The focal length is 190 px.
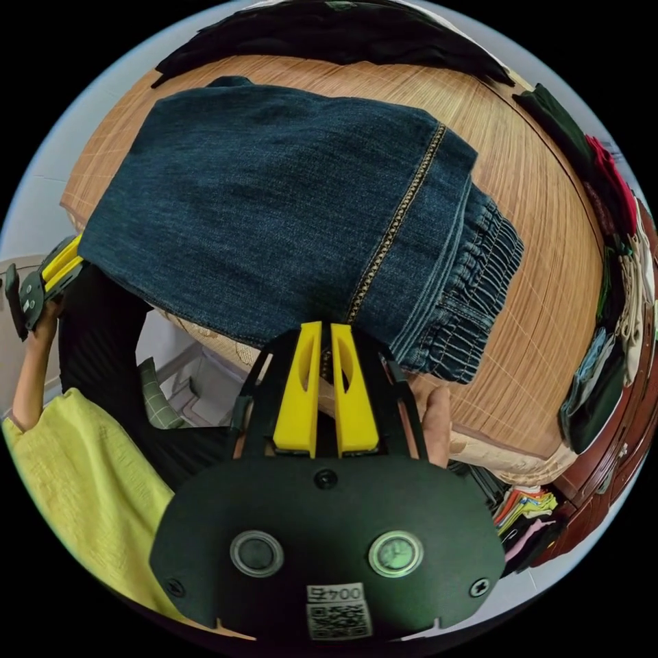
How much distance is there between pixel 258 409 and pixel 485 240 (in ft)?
0.704

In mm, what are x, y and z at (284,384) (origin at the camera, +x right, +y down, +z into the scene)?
(-18, 22, 80)

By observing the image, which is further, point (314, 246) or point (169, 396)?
point (169, 396)

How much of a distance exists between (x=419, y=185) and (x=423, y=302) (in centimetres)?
9.8

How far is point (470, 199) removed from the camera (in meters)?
0.118

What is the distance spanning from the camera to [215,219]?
0.144m

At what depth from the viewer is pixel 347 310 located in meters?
0.152

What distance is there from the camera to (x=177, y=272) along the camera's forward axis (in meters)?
0.157

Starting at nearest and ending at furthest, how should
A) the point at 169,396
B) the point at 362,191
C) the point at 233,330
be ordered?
the point at 362,191 < the point at 233,330 < the point at 169,396

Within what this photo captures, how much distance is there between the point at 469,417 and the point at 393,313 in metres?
0.195

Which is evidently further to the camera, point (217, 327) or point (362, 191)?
point (217, 327)

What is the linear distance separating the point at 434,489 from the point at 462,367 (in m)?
0.136

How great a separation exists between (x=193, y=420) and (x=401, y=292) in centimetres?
90.7

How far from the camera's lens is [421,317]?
141 millimetres

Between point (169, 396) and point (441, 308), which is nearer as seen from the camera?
point (441, 308)

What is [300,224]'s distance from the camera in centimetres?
14.2

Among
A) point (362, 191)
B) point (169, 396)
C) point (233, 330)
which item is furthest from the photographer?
point (169, 396)

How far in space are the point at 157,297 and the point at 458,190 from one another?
32.7cm

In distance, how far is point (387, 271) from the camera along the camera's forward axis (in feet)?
0.451

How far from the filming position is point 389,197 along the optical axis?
0.124 metres

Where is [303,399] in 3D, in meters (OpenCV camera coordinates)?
(-0.009, 0.026, 0.074)

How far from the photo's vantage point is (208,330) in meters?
0.178

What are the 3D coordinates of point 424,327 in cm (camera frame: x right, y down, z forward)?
(8.2, -0.6, 14.7)
